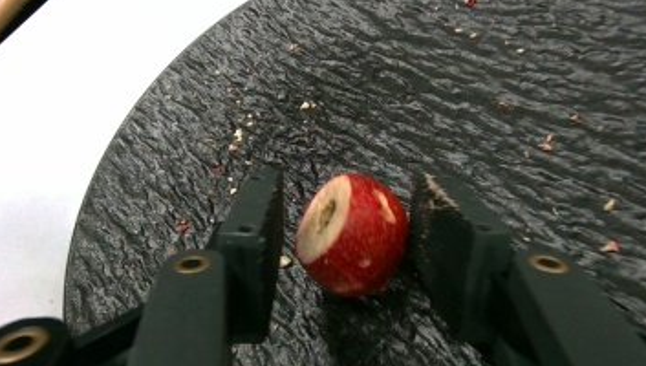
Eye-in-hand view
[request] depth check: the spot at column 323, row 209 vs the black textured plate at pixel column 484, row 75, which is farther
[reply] black textured plate at pixel column 484, row 75
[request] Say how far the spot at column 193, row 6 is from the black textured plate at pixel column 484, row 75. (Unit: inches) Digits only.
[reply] 8.4
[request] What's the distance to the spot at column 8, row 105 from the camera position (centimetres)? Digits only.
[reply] 30.3
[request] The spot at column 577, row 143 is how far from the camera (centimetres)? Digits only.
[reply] 10.5
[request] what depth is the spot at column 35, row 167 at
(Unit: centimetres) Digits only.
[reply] 24.1
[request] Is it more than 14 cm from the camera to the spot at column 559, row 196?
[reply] No
